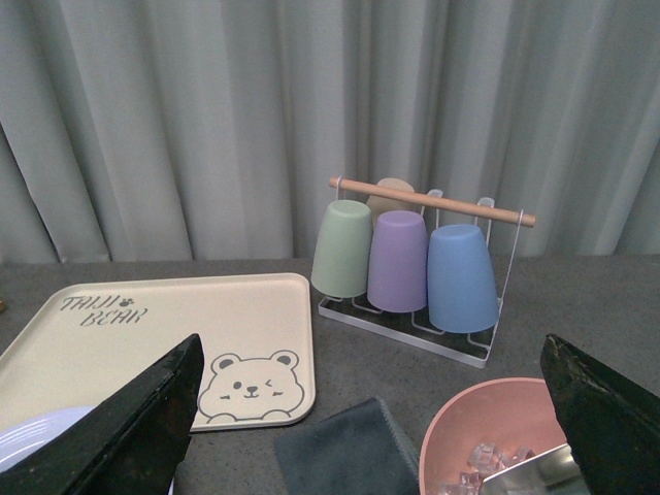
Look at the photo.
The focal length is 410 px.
If you compare the plate at [46, 427] and the pink bowl at [495, 438], the one nearest the gripper jaws is the pink bowl.
